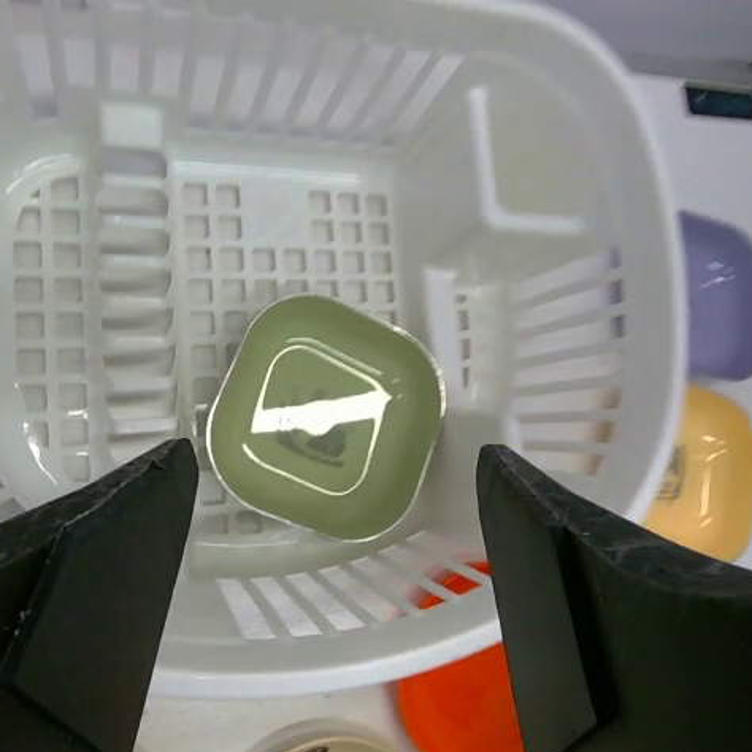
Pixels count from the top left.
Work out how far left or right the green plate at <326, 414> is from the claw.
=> About 0.015 meters to the left.
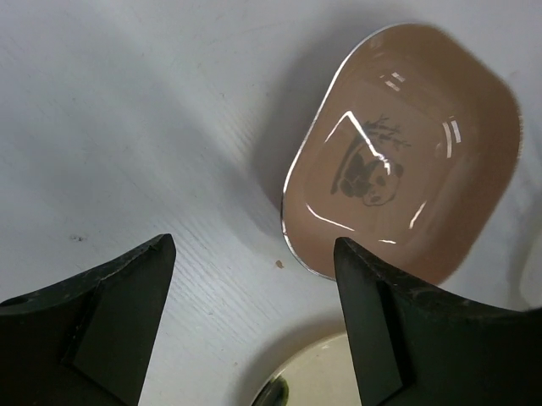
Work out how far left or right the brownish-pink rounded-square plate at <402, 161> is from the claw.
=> About 0.098 meters to the right.
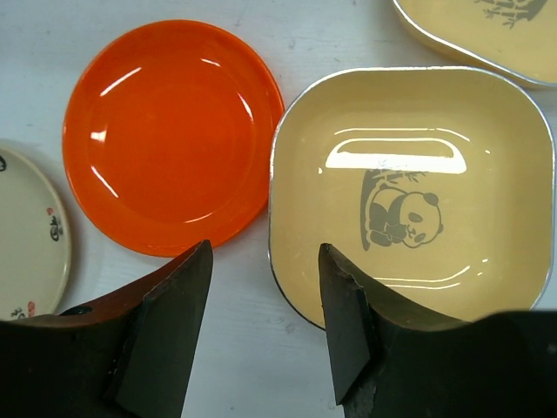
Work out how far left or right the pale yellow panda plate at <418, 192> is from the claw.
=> About 0.091 meters to the right.
